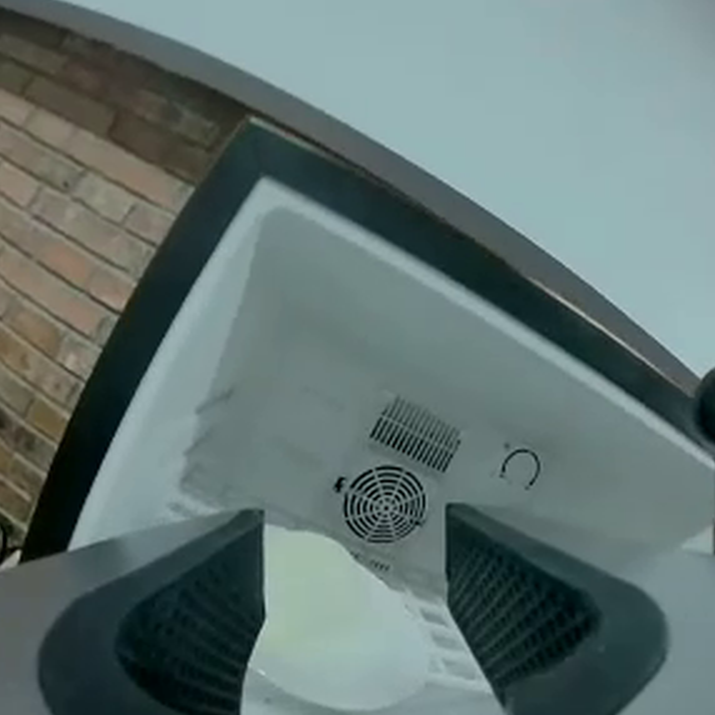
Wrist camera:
Operator: Would you say the round fan seen at 383,506 is wider than 10 cm?
Robot: no
Operator: Tell me how far into the scene the round fan seen at 383,506 sits, measured from the camera. No need to be exact.
Robot: 34 cm
